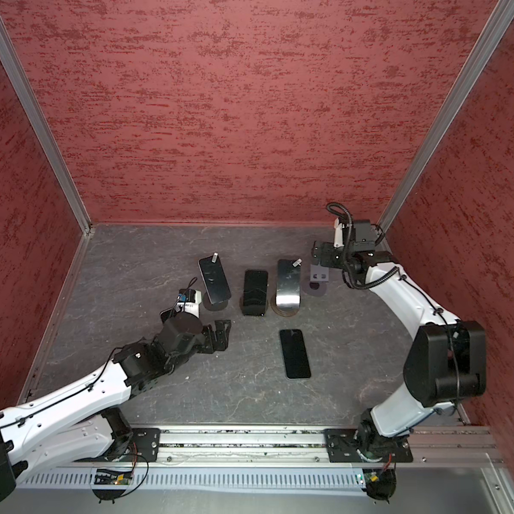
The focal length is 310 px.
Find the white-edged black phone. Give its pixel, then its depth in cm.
(297, 366), 87.3 cm
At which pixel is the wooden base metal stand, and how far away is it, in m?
(286, 310), 0.986 m
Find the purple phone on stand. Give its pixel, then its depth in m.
(213, 275), 0.962 m
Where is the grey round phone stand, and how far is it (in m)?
(207, 303), 0.953 m
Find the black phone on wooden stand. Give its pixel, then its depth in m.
(255, 287), 0.944 m
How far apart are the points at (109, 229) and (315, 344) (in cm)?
86.4
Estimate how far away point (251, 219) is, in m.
1.25
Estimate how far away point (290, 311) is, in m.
0.99
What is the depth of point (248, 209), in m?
1.21
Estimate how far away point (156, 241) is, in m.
1.18
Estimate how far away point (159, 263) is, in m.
1.12
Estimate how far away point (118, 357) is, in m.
0.55
